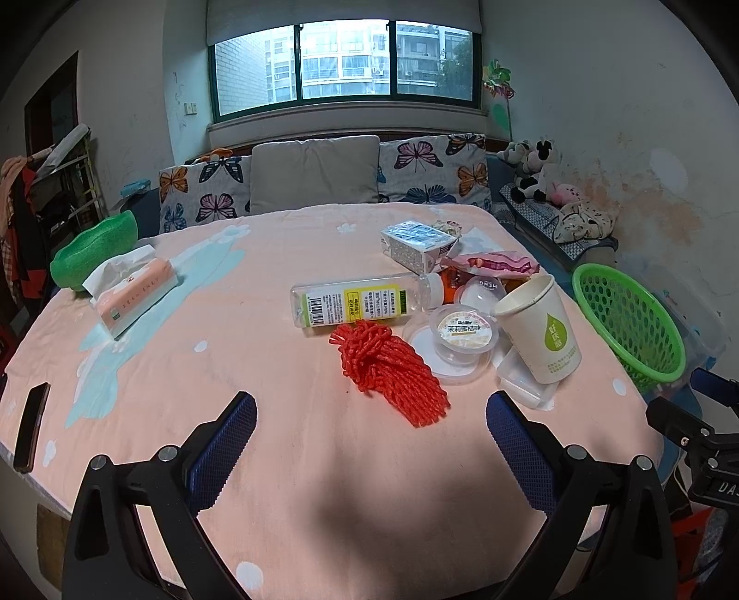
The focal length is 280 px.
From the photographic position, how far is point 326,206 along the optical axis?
641 mm

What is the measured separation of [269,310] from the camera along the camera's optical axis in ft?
1.136

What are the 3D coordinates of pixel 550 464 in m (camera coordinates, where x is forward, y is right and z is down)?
(0.060, 0.052, 0.043)

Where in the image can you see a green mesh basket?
(628, 319)

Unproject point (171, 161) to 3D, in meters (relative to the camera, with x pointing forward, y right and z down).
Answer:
(1.160, -1.126, -0.872)

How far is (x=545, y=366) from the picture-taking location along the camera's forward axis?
0.209 m

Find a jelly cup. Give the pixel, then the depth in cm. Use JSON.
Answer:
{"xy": [464, 330], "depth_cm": 27.5}

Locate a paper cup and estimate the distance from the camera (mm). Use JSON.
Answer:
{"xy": [541, 335], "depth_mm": 201}

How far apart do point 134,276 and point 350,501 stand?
1.446ft

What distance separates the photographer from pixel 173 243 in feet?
1.806

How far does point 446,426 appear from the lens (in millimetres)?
220

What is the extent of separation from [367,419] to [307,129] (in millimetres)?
2023

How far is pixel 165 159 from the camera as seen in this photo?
1.136 meters

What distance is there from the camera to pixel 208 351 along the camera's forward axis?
291 mm

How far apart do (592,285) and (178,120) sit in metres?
2.028

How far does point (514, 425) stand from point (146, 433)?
306 mm

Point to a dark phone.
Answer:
(31, 427)

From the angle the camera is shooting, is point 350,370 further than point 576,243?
No

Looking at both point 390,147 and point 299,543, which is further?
point 390,147

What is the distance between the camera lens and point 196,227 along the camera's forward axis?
61.1 centimetres

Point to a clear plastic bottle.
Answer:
[356, 305]

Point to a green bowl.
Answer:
(95, 249)

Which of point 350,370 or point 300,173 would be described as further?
point 300,173
